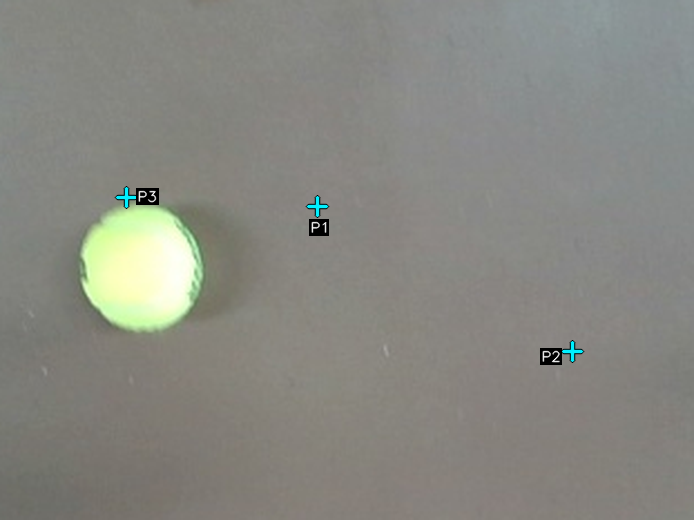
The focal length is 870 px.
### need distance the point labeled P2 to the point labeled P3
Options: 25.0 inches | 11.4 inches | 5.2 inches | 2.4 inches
11.4 inches

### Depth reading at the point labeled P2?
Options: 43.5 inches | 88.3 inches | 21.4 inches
21.4 inches

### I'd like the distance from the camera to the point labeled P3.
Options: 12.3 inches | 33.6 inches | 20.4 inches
20.4 inches

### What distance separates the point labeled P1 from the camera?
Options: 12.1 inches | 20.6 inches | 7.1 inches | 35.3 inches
20.6 inches

